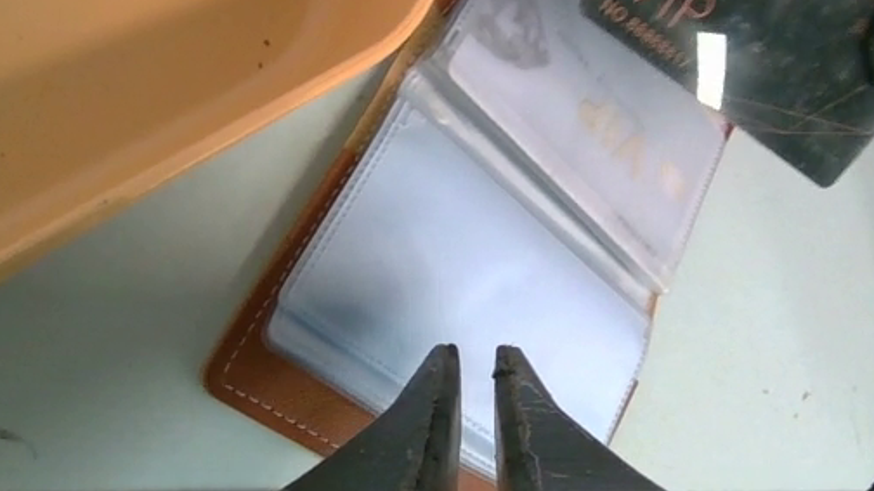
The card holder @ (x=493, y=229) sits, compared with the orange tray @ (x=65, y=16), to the right in the photo.
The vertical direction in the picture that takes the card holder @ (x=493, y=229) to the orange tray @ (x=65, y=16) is up.
